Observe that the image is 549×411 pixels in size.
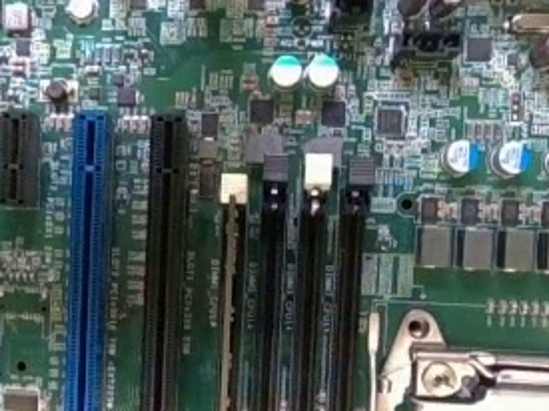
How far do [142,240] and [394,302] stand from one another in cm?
6.9

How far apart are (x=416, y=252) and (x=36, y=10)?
12.1 centimetres

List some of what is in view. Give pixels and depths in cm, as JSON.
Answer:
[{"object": "ram", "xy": [230, 336], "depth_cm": 20.7}, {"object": "motherboard", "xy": [28, 348], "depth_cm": 20.9}]

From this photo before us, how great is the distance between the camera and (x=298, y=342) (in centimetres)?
20.8

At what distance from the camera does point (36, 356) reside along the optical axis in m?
0.21

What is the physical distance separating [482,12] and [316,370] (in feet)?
0.34

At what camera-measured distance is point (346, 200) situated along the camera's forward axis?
202 mm

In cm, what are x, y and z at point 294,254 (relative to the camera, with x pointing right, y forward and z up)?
(0.5, 21.2, -1.3)

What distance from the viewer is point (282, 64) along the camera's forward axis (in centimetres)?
20.6

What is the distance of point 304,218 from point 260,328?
0.102 ft

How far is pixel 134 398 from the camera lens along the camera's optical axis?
0.687 feet

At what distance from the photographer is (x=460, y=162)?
206 mm

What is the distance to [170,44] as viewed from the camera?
21.4 cm

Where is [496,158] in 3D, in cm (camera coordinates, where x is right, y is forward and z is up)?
(5.5, 20.8, 1.1)

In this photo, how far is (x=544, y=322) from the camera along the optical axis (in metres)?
0.21
